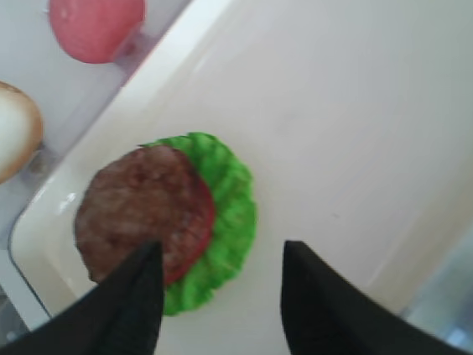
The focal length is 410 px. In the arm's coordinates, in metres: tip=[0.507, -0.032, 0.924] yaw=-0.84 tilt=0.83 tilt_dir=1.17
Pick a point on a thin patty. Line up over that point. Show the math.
Thin patty: at (150, 195)
Spot straight below the gripper: (316, 300)
Error right in the picture: about -0.085 m
Error up in the picture: about 0.058 m
Picture right, in the arm's axes = (cos(yaw), sin(yaw)) = (cos(-0.84), sin(-0.84)) = (0.667, -0.745)
Picture up, in the arm's axes = (-sin(yaw), cos(yaw)) = (0.745, 0.667)
Move = error right * picture right + error up * picture up = -0.085 * (0.667, -0.745) + 0.058 * (0.745, 0.667) = (-0.013, 0.102) m
Goal = tip + move = (0.507, -0.032) + (-0.013, 0.102) = (0.494, 0.070) m
Distance to move = sqrt((-0.013)^2 + 0.102^2) = 0.103 m
Lined up before the move (within 0.02 m)? 0.103 >= 0.02, so no
